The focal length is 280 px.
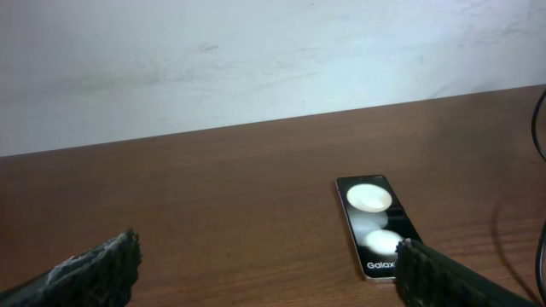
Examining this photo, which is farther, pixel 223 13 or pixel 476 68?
pixel 476 68

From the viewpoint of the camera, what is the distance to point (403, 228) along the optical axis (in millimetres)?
312

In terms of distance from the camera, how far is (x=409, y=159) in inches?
17.47

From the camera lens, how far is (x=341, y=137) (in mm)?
529

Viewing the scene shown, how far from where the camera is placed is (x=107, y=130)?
58.5 centimetres

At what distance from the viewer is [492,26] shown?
583 millimetres

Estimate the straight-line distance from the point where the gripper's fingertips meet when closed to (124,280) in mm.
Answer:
47

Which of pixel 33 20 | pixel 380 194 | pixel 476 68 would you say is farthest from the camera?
pixel 476 68

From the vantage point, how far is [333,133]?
0.546 metres

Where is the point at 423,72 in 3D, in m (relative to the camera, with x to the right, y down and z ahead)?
(0.336, -0.183, 0.616)

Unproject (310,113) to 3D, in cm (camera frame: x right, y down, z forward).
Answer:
(8.5, -9.3, 63.1)

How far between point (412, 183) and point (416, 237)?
0.109 m

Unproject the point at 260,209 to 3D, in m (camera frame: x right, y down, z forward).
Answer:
(-0.017, 0.074, 0.373)

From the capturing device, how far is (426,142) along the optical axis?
18.94 inches

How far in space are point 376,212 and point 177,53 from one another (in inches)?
17.78

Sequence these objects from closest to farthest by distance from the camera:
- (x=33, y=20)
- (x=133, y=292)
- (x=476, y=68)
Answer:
(x=133, y=292)
(x=33, y=20)
(x=476, y=68)

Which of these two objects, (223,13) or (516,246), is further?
(223,13)

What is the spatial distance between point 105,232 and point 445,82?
73.0 centimetres

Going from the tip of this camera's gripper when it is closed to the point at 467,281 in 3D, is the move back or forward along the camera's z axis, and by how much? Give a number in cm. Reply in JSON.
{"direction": "back", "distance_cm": 2.8}

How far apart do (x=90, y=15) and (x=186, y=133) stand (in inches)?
10.60

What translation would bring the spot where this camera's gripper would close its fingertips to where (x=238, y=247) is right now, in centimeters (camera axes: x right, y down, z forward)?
(-4.0, 7.4, 22.4)

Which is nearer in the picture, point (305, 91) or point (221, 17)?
point (221, 17)

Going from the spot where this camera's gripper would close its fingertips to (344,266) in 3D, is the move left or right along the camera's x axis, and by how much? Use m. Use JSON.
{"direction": "right", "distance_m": 0.074}

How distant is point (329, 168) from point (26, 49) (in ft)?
1.884

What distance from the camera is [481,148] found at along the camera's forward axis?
1.473ft

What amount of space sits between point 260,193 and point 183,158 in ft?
0.629

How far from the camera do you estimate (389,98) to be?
0.639 metres
